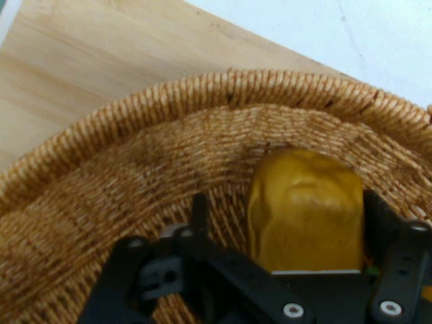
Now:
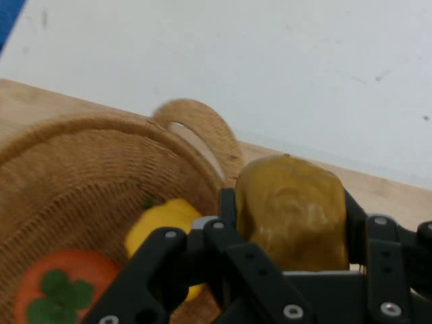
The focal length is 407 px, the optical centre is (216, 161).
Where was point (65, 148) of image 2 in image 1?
[211, 133]
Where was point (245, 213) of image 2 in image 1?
moved
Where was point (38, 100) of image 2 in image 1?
[137, 9]
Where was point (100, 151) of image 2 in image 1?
[271, 143]
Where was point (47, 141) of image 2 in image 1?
[186, 120]
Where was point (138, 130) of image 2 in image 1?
[389, 127]
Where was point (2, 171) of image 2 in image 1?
[85, 171]
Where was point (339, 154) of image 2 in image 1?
out of view
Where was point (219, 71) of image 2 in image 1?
out of view
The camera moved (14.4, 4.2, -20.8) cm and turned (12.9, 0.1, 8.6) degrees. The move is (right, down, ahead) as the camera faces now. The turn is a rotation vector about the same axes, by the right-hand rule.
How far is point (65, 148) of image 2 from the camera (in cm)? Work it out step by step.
Match in image 1: (211, 133)
Lens distortion: small
Without the rotation = (211, 133) rotated by (-12.9, -0.1, -8.6) degrees = (213, 226)
Disparity in x = 213 - 65 = 148 px
Pixels from centre = 213 - 216 = -3 px
Depth = (focal length * move right - pixels from centre * move ahead) / disparity = (407 * 14.4 - (-3) * (-20.8)) / 148 = (5860.8 - 62.4) / 148 = 5798.4 / 148 = 39.2 cm
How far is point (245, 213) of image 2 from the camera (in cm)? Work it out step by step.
Match in image 1: it moved, so can't triangulate
Estimated depth ~ 16.5 cm
